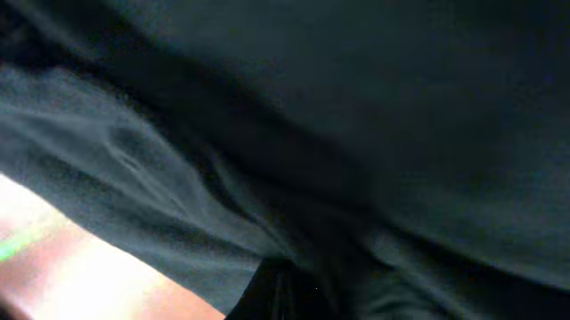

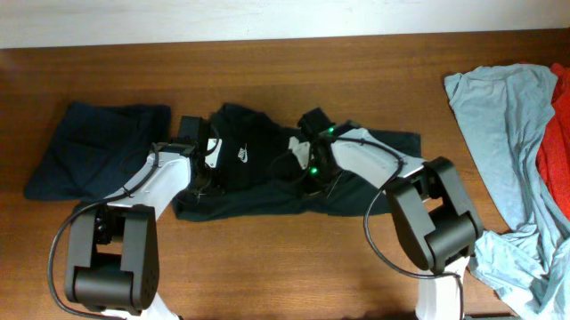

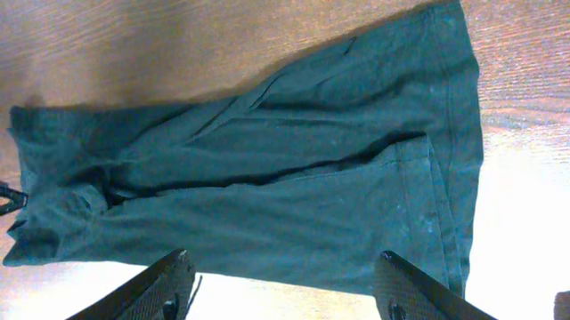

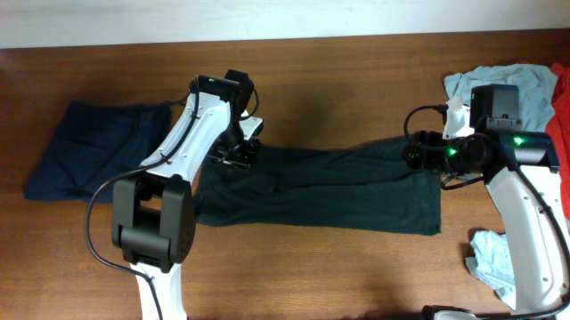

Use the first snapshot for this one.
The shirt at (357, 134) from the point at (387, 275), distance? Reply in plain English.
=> They're about 4.7 cm apart.
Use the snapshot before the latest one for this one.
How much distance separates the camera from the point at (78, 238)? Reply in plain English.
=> That's 38.1 cm.
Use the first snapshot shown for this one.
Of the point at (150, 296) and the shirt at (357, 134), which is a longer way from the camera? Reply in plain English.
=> The more distant is the point at (150, 296).
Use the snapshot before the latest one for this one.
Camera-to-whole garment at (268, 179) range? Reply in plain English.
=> About 29.5 cm from the camera.
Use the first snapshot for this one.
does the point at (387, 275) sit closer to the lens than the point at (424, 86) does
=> no
